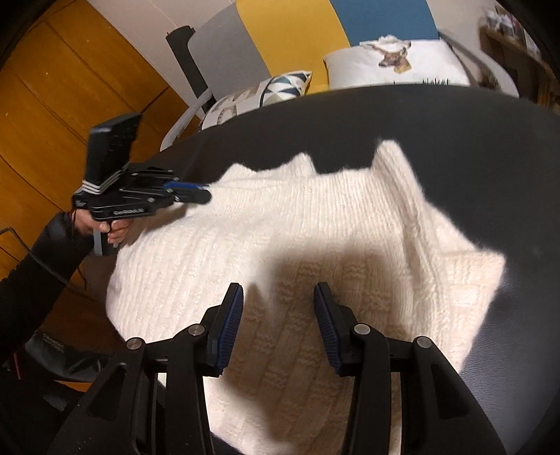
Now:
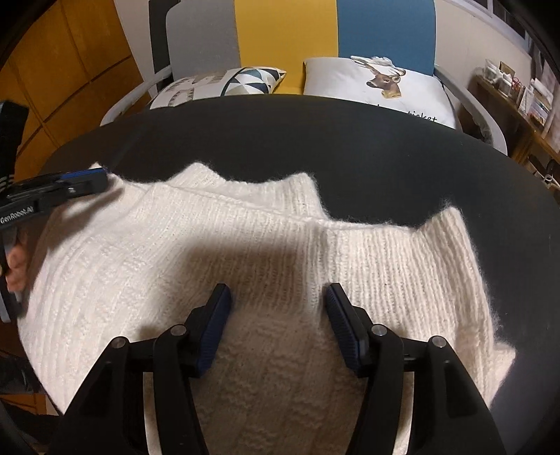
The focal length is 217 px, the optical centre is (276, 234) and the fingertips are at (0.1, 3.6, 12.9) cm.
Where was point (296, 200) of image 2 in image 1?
[296, 170]
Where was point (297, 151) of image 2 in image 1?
[315, 140]
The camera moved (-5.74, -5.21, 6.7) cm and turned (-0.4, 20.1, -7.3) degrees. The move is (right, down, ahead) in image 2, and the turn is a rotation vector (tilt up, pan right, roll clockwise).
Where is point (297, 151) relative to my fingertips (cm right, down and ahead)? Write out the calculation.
In image 1: (315, 140)
Lens distortion: small
Without the rotation = (315, 140) rotated by (0.4, -20.1, 7.3) degrees = (250, 140)
Shift in x = 250 − 297 = -47 px
Pixels from centre = 250 − 276 = -26 px
Depth = (focal length × move right − pixels from centre × move ahead) / shift = (217 × (-5.74) − (-26) × 6.7) / (-47) = (-1245.58 − (-174.2)) / (-47) = -1071.38 / (-47) = 22.8 cm
Right of the camera ≈ 2.4 cm
Down from the camera ≈ -9.3 cm
From the fingertips = (right, down, depth) − fingertips = (2.4, -9.3, 22.8) − (0.1, 3.6, 12.9) = (2.3, -12.9, 9.9) cm
Between the fingers? no
